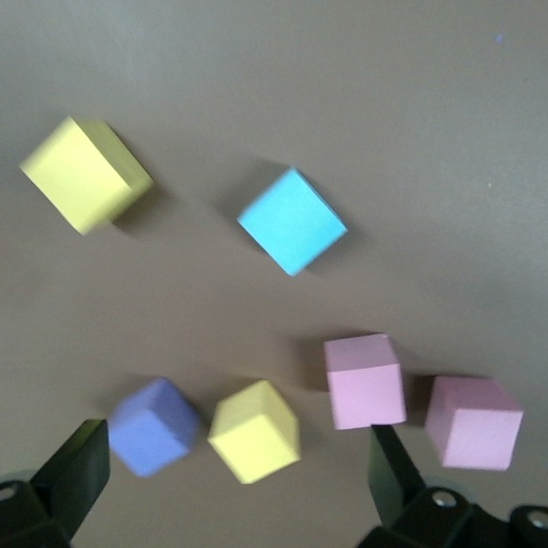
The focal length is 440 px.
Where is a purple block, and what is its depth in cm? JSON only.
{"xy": [151, 425], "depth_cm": 40.9}
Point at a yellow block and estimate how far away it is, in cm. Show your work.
Position in the image: (254, 429)
Opposite edges: (233, 394), (275, 471)
Size in the image = √((275 − 233)² + (471 − 394)²) = 88 px
Real size ≈ 8.5 cm
Distance from the camera = focal length × real size / size in the image = 440 × 8.5 / 88 = 42.5 cm
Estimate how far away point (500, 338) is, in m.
0.43
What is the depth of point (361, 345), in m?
0.41
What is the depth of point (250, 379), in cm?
45.5
